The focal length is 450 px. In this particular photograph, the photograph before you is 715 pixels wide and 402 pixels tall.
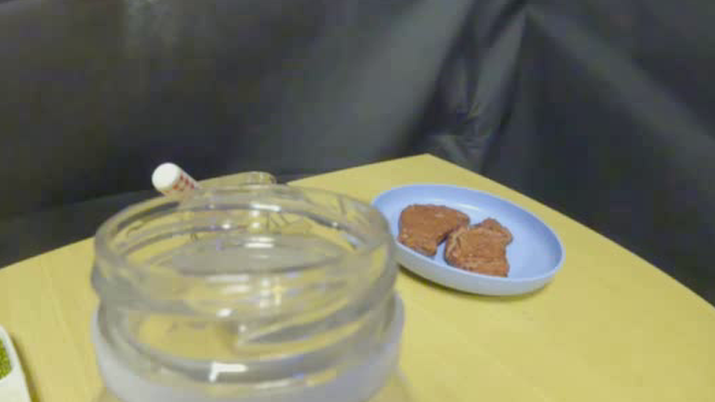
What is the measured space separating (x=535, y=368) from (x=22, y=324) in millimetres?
401

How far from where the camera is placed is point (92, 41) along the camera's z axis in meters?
0.451

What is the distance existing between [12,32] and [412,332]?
562mm

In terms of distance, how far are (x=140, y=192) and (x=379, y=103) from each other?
419 millimetres

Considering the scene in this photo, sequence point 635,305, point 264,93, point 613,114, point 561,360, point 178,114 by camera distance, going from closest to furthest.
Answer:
1. point 561,360
2. point 635,305
3. point 178,114
4. point 264,93
5. point 613,114

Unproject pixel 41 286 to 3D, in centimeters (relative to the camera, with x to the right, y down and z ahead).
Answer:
(-27.2, 6.8, 31.4)

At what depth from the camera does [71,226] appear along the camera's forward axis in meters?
0.503

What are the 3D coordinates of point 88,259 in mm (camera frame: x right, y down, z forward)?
(-247, 49, 360)

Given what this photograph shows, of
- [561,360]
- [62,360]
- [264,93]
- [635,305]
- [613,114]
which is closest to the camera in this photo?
[62,360]

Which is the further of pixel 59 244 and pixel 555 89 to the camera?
pixel 555 89

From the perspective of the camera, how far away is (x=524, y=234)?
18.44 inches

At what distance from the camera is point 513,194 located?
0.629 m

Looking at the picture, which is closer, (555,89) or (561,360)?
(561,360)

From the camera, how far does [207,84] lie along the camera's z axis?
57.1 cm

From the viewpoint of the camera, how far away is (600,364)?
308mm

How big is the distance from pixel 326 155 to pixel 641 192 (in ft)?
2.162

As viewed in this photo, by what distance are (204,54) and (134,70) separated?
9.6 centimetres

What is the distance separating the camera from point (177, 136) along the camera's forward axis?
56.6 centimetres

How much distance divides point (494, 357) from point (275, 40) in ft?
1.792

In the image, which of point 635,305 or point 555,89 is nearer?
point 635,305

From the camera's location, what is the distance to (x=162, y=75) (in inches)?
20.73

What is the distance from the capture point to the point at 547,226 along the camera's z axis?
1.495 ft

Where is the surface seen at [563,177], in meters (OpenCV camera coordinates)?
(0.466, -0.092, 0.950)
